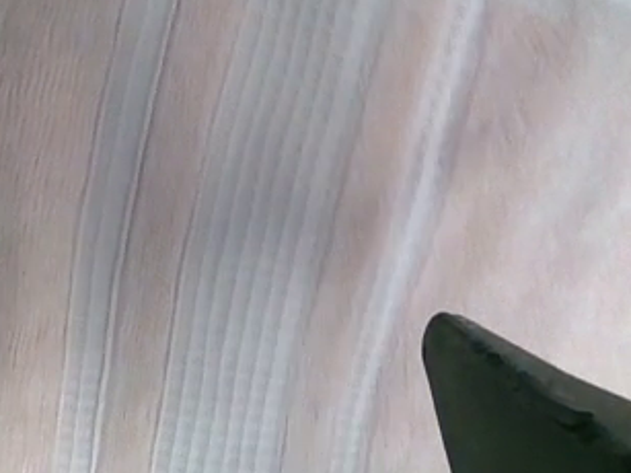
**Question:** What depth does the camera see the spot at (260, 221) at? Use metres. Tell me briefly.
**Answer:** About 0.172m.

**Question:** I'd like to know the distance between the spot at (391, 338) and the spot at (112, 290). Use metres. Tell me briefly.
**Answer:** roughly 0.066m

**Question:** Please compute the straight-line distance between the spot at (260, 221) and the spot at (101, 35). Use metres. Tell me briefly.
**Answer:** Estimated: 0.051m.

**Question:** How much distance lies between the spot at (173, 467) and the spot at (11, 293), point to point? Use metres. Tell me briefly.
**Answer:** Close to 0.057m.

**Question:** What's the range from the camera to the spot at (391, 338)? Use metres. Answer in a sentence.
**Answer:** The spot at (391, 338) sits about 0.190m away.

